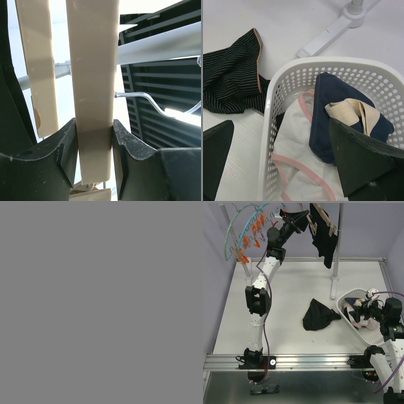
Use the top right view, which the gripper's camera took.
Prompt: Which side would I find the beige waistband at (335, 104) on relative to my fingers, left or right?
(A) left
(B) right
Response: B

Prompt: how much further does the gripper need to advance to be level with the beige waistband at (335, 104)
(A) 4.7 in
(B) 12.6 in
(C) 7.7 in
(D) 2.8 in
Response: D

